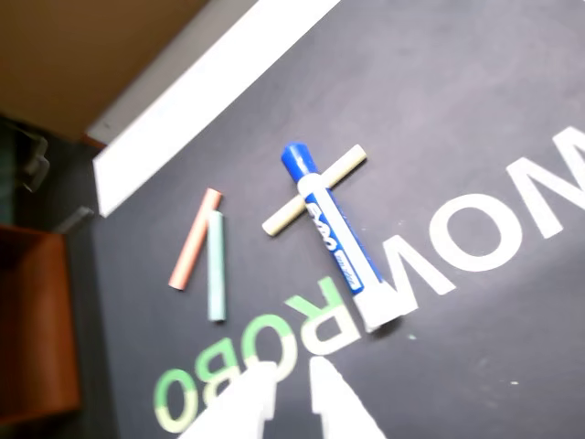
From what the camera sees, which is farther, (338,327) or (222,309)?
(222,309)

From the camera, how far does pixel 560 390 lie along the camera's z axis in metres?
0.133

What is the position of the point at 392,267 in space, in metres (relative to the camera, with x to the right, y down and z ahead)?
(0.057, 0.024, 0.178)

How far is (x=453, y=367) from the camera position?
0.154 metres

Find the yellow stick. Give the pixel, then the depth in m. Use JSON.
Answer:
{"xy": [342, 165], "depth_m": 0.198}

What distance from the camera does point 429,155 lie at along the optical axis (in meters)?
0.182

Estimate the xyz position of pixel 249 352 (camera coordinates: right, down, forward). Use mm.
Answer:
(-27, 84, 208)

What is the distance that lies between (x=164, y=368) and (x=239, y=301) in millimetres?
81

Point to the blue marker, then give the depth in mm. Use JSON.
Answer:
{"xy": [334, 234], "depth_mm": 175}

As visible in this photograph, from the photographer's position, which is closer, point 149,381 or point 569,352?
point 569,352

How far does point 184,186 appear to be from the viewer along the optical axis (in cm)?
27.6

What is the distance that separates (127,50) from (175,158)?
0.231 metres

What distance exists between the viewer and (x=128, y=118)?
0.486 metres

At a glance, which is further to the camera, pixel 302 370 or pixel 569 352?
pixel 302 370

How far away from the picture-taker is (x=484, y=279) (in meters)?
0.156

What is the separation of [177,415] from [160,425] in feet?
0.061

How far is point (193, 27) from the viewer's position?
41.3cm

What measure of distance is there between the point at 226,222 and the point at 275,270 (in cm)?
5.9

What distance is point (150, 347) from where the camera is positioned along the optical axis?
250mm
